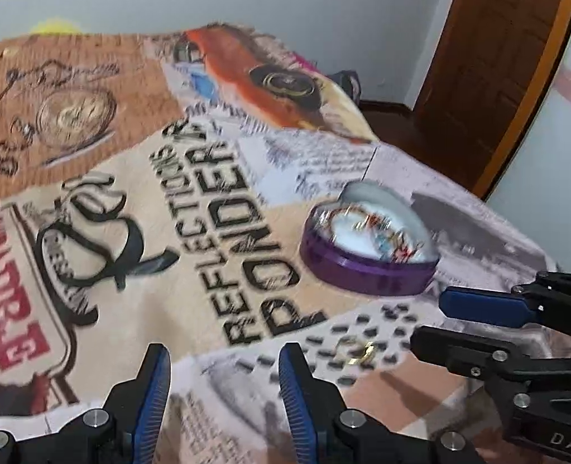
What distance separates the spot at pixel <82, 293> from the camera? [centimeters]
~19.8 cm
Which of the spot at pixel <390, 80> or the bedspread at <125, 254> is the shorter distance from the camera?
The bedspread at <125, 254>
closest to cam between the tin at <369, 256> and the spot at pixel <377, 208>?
The tin at <369, 256>
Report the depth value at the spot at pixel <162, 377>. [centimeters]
~9.8 cm
